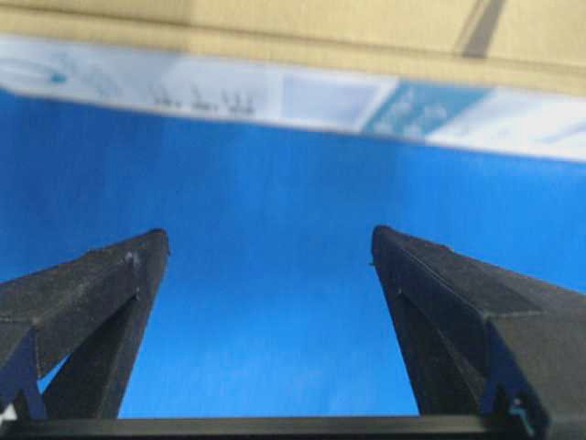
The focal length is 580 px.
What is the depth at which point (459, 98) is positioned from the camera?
0.135 metres

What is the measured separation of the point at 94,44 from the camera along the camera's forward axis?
12.5 centimetres

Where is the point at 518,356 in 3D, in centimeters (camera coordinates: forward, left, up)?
(8.7, -3.6, -2.1)

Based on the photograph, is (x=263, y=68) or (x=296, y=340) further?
(x=296, y=340)

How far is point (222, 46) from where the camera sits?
125mm

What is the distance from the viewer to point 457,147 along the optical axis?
7.52 inches

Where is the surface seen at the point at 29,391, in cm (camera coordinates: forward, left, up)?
(9.2, 4.0, -2.8)

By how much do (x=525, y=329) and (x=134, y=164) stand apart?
0.137 meters

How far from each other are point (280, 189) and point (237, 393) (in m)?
0.068

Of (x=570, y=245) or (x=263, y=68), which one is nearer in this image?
(x=263, y=68)

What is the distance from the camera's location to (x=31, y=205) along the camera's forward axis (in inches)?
7.47

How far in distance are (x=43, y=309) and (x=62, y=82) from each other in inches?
3.39

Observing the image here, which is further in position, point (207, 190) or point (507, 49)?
point (207, 190)

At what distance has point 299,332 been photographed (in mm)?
189

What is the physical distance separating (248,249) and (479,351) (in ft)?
0.345

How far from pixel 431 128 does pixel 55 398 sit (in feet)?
0.397

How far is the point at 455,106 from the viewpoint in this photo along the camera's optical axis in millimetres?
143

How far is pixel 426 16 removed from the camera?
4.87 inches

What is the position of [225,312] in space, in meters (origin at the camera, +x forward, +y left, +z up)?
(0.189, 0.018, -0.031)

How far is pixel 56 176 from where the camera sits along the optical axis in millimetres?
190
